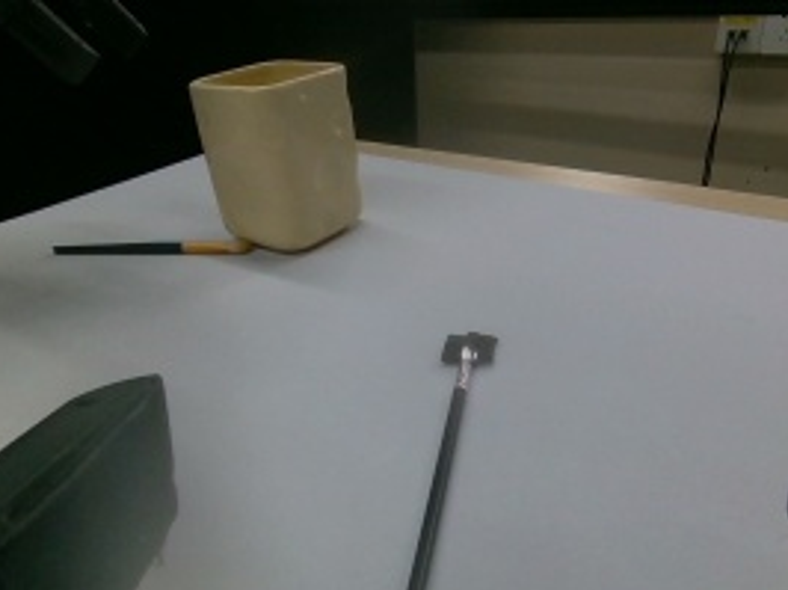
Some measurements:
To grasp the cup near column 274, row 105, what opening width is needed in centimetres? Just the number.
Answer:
10
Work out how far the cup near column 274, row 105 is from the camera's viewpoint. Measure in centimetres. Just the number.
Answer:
39
